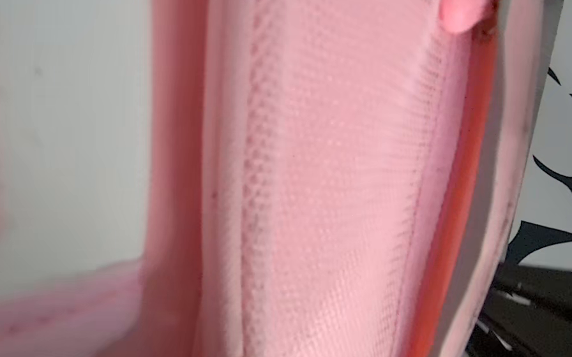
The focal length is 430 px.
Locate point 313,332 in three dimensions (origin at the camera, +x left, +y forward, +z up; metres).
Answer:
(-0.006, 0.100, -0.033)

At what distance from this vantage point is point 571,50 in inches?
26.85

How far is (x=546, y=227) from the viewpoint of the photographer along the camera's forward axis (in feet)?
2.306

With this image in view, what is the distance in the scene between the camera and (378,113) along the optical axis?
9.4cm

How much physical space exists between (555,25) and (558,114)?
5.18 inches

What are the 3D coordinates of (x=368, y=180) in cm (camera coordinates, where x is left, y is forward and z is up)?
(-1.8, 9.9, 0.0)

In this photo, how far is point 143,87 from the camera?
5.9cm

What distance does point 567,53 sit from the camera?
685 millimetres

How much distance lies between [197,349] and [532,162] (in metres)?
0.737

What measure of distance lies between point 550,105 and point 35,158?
30.60 inches

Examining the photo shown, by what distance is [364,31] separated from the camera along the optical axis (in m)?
0.082

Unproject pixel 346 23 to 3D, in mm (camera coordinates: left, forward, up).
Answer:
(-10, 77, 25)

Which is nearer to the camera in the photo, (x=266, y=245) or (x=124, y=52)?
(x=124, y=52)

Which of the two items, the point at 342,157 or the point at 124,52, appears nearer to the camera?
the point at 124,52

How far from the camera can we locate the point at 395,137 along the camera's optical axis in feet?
0.340

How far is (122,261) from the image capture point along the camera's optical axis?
0.071 m

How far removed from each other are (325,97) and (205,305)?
43mm

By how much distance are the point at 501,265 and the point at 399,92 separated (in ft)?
0.398

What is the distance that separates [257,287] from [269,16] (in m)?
0.045

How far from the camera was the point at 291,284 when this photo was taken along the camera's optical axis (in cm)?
8.9
